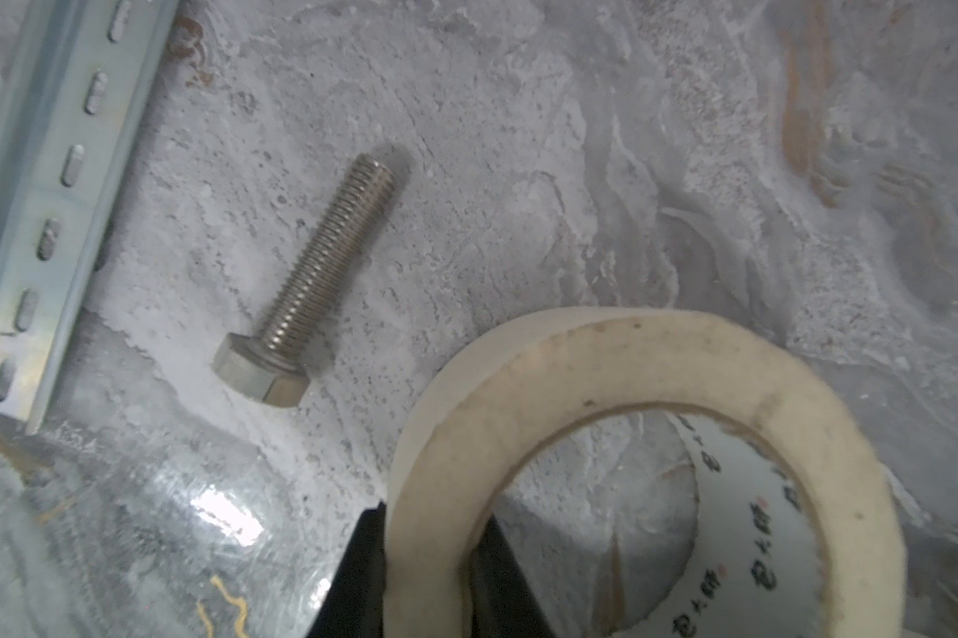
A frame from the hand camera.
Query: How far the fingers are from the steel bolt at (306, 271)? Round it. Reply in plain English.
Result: Straight-line range from the fingertips to the steel bolt at (306, 271): 7 cm.
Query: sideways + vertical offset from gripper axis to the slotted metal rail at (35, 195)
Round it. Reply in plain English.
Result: The alignment correction needed for the slotted metal rail at (35, 195) in gripper coordinates is 11 cm to the left and 7 cm up.
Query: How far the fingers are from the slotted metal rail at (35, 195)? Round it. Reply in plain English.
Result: Straight-line range from the fingertips to the slotted metal rail at (35, 195): 14 cm.
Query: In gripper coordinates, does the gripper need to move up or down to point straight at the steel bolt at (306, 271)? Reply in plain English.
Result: For pointing at the steel bolt at (306, 271), the required vertical shift in the tool frame is up.
